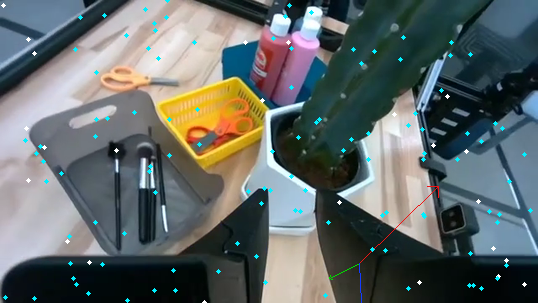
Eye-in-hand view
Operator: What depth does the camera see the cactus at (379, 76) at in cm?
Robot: approximately 20.1 centimetres
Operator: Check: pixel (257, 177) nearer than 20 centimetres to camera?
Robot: no
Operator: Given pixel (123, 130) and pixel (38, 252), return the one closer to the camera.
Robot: pixel (38, 252)
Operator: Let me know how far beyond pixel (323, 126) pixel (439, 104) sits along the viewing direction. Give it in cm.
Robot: approximately 50.7 centimetres
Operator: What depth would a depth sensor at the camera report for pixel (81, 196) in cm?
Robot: approximately 34.4 centimetres
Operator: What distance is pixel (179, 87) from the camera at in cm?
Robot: approximately 49.9 centimetres
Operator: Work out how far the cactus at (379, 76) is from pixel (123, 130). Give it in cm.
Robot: approximately 35.5 centimetres
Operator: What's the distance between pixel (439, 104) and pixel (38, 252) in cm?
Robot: approximately 90.6 centimetres
